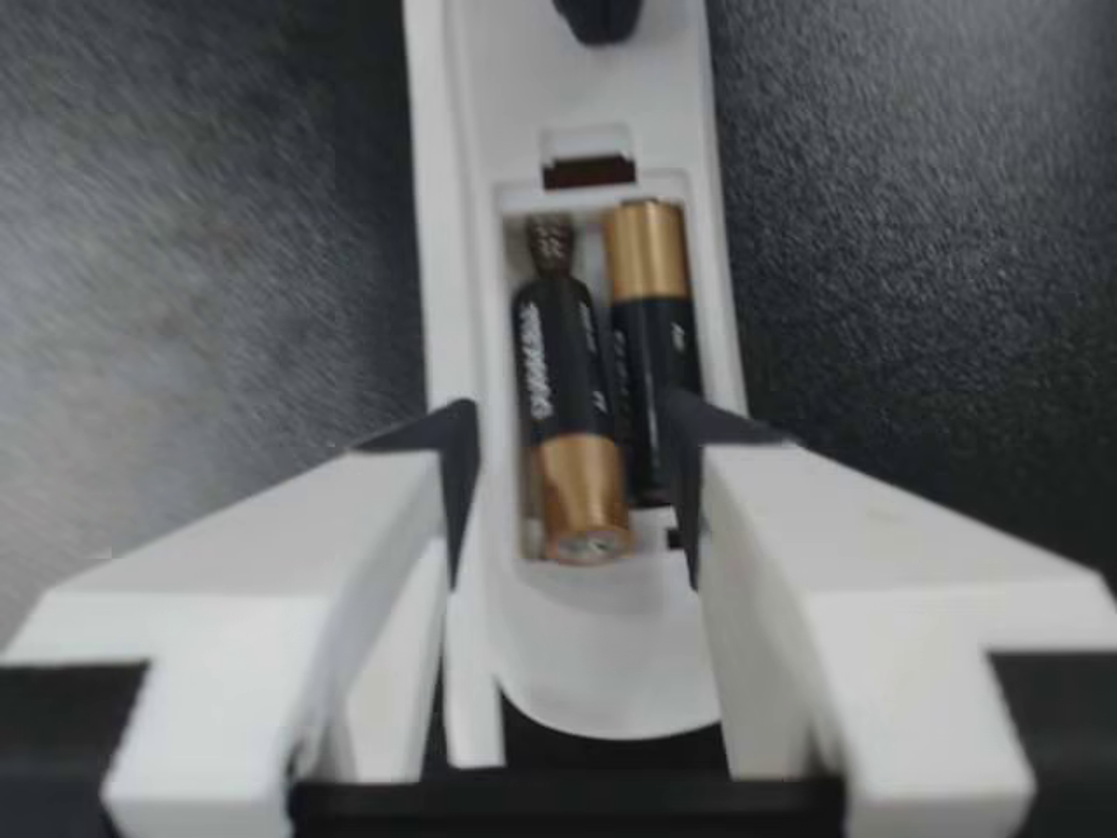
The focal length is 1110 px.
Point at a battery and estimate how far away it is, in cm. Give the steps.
Location: (646, 231)
Opposite edges: (615, 355), (695, 349)
Apparent span = √((695 − 615)² + (355 − 349)²) = 80 px
Physical span ≈ 1.3 cm
Depth = focal length × physical span ÷ apparent span = 1110 × 1.3 ÷ 80 = 18.0 cm
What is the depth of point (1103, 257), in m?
0.204
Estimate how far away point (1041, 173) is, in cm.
20.6
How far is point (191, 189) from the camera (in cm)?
21.0
